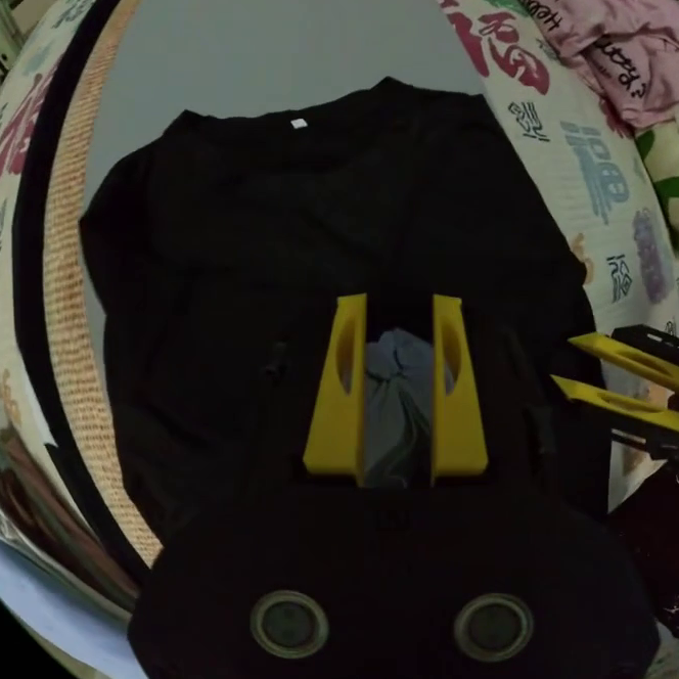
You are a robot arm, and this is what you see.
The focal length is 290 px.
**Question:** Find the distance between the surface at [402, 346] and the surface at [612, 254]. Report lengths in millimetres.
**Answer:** 376 millimeters

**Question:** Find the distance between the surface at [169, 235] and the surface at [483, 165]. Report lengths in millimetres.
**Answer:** 322 millimeters

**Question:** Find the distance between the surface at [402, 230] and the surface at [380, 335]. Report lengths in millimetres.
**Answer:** 97 millimeters

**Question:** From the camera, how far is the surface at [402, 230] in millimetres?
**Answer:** 239 millimeters

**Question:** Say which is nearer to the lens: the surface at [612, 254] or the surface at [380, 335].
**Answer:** the surface at [380, 335]

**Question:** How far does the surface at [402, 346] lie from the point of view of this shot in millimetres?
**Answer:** 251 millimeters

